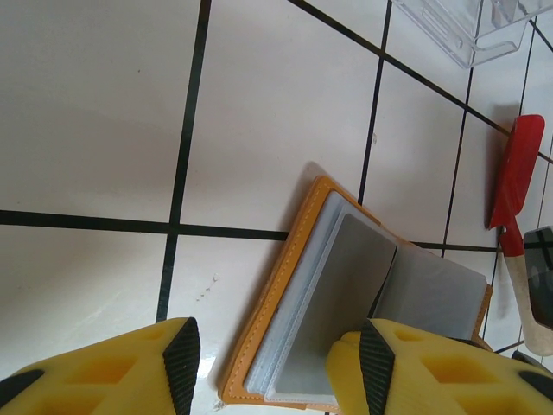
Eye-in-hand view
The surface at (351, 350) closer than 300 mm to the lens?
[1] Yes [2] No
1
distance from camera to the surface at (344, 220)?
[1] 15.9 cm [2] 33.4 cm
1
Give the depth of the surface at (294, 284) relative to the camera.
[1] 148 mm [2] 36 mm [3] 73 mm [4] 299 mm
1
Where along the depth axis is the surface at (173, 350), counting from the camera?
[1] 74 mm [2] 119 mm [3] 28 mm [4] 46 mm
1
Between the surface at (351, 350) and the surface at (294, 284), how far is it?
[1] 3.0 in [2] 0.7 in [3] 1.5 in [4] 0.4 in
3
